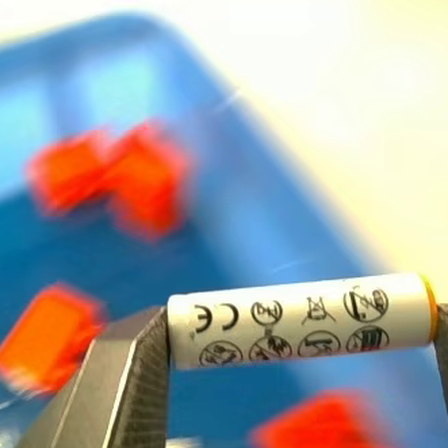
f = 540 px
- What's the battery at pixel column 385, row 311's width? (in cm) Just the number.
= 1.4
- If you measured the battery at pixel column 385, row 311 with a tape, what would you get along its longest side? (in cm) Just the number.
= 4.8
- What depth does the camera see the battery at pixel column 385, row 311 at? (in cm) Just the number.
= 9.5
